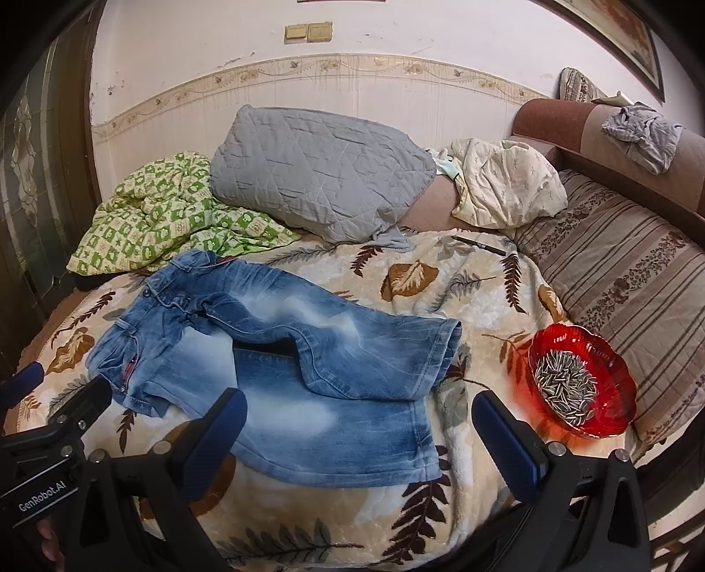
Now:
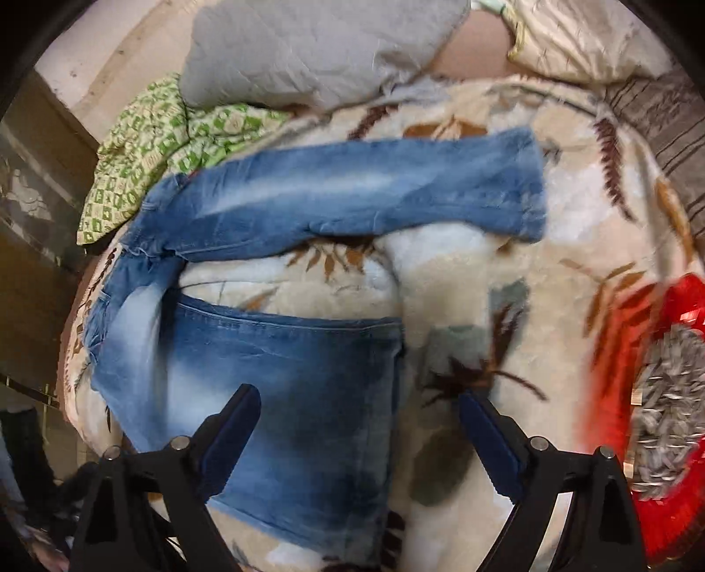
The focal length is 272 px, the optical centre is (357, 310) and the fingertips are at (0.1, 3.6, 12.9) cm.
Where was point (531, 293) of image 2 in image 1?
[470, 349]
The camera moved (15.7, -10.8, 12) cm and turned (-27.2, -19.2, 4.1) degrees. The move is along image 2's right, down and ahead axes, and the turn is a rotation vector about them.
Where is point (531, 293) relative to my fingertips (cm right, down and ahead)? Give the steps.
In image 1: (470, 349)
Lens distortion: large, but it mostly cancels out here
Corrected for the turn = (470, 349) rotated by (27.2, 19.2, -4.1) degrees = (612, 193)
Disparity in y = 193 − 293 = -100 px
Pixels from centre = 193 − 310 = -117 px
Depth = (focal length × move down − pixels from centre × move ahead) / disparity = (272 × (-10.8) − (-117) × 12) / (-100) = (-2937.6 − (-1404)) / (-100) = -1533.6 / (-100) = 15.3 cm
Right of the camera ≈ 11.5 cm
Down from the camera ≈ -1.1 cm
From the fingertips = (right, down, depth) − fingertips = (11.5, -1.1, 15.3) − (0.1, 3.6, 12.9) = (11.4, -4.7, 2.4) cm
Is that point where the fingertips would close? no
